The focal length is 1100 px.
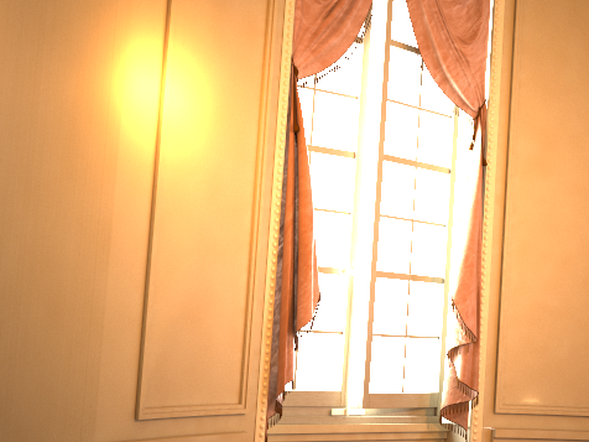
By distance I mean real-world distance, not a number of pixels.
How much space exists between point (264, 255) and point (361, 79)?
1241 millimetres

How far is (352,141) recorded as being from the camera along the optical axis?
5.84 m

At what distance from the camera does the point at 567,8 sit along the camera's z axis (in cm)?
621

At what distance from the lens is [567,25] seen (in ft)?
20.3

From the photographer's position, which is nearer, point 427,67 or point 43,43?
point 43,43

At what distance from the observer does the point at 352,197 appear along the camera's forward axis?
5815 mm

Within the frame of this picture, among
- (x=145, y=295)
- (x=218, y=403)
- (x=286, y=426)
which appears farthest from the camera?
(x=286, y=426)

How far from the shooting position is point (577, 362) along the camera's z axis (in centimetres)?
607

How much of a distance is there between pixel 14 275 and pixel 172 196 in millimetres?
1029

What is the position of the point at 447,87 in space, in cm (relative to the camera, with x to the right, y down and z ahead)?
(83, -73, 594)

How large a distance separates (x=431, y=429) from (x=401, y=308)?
0.70m

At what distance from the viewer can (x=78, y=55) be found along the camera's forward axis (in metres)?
4.18

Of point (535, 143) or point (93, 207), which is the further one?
point (535, 143)

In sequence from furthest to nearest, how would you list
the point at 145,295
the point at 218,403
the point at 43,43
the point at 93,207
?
the point at 218,403 > the point at 145,295 > the point at 93,207 > the point at 43,43

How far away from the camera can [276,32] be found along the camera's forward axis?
17.3 feet

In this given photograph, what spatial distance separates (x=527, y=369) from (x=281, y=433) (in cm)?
146

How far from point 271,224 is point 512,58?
1.83 meters

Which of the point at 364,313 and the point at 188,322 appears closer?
the point at 188,322

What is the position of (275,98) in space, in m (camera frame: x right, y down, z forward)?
(-0.09, -0.58, 5.25)

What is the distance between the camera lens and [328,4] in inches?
214

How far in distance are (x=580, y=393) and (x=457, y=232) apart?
1.14 meters

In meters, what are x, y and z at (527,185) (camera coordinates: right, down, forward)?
(1.31, -0.20, 6.07)

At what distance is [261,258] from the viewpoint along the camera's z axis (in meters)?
5.18
